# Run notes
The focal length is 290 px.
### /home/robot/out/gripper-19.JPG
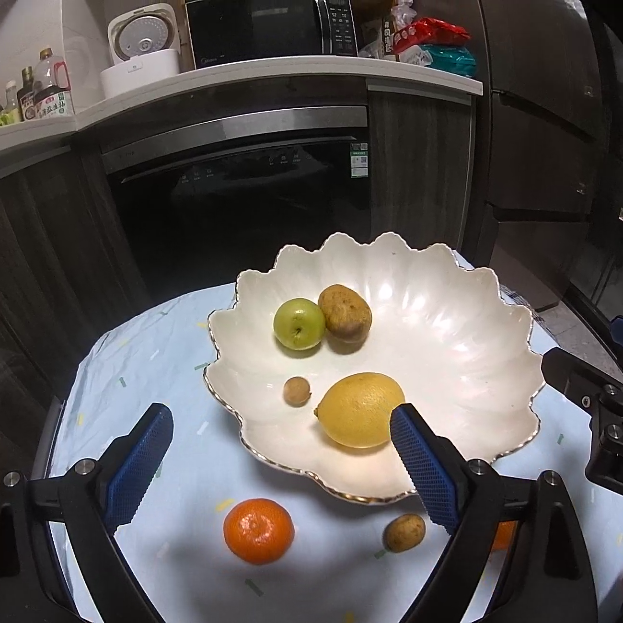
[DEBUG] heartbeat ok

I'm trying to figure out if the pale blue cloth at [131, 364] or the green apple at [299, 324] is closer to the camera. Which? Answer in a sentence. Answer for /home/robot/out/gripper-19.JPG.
Looking at the pale blue cloth at [131, 364] and the green apple at [299, 324], the camera sits closer to the green apple.

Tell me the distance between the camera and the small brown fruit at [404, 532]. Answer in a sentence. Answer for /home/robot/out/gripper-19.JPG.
Judging by eye, the small brown fruit at [404, 532] is 13.9 cm from the camera.

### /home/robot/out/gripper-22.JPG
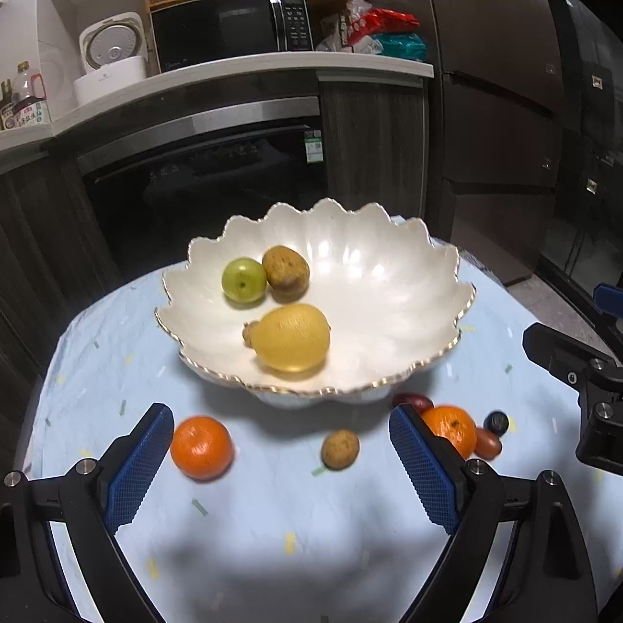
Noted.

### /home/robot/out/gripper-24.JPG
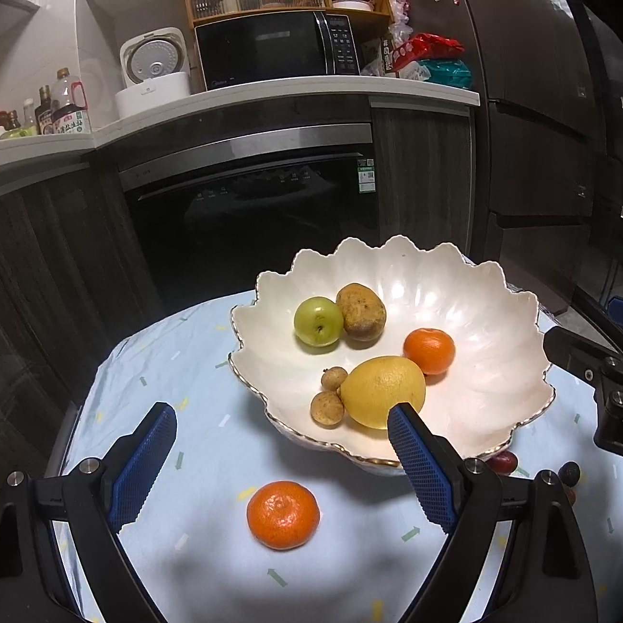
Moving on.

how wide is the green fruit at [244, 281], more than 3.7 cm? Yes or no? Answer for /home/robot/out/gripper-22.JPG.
yes

